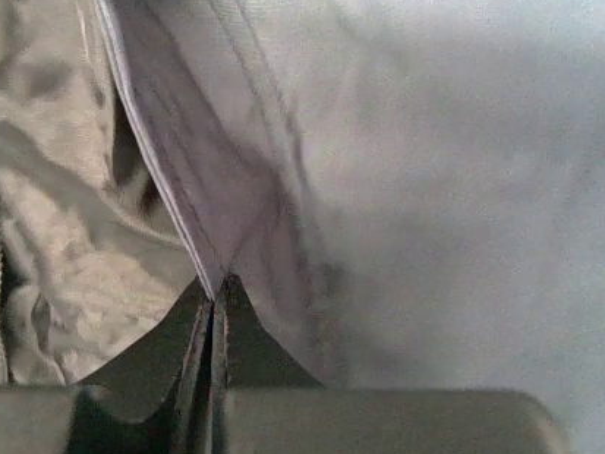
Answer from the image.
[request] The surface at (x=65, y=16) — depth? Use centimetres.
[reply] 16.4 cm
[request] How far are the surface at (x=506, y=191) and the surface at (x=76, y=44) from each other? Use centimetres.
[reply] 13.3 cm
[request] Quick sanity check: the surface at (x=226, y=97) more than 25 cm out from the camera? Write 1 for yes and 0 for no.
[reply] 0
